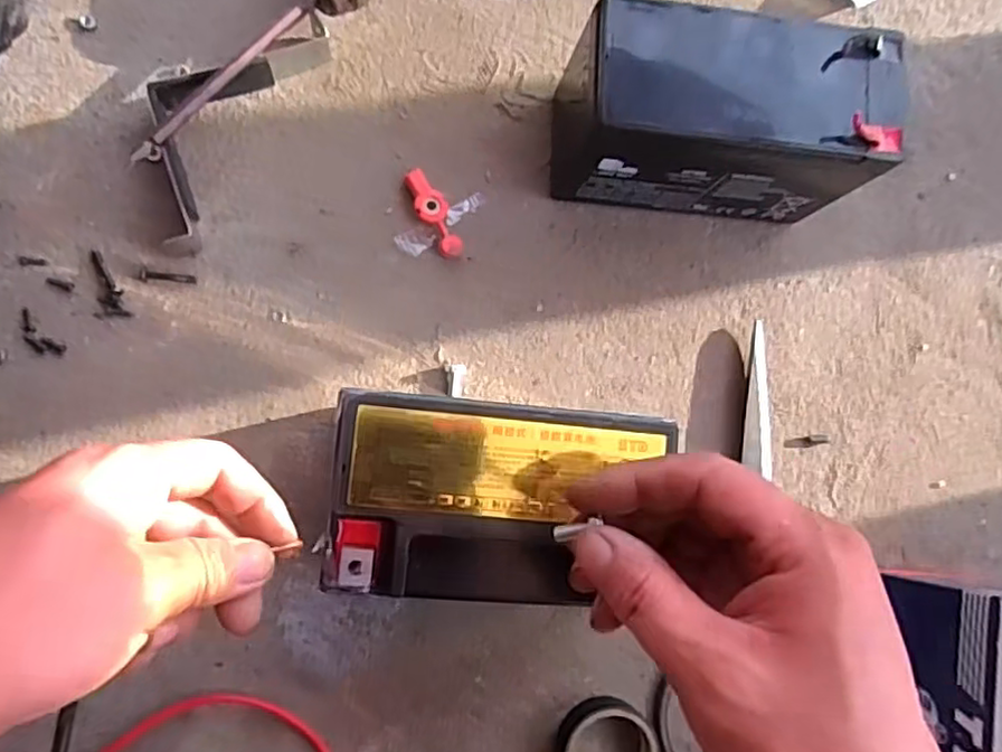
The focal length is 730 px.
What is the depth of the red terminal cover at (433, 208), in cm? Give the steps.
Edge pixels: (408, 172), (461, 255)
True span ~ 5.3 cm
Span in the image = sqrt((461 - 408)**2 + (255 - 172)**2) = 98 px
Depth = focal length * true span / span in the image = 730 * 5.3 / 98 = 39.5 cm
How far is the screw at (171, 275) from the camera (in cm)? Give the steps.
Edge pixels: (138, 272), (197, 283)
True span ~ 3.0 cm
Span in the image = sqrt((197 - 138)**2 + (283 - 272)**2) = 60 px
Depth = focal length * true span / span in the image = 730 * 3.0 / 60 = 36.5 cm
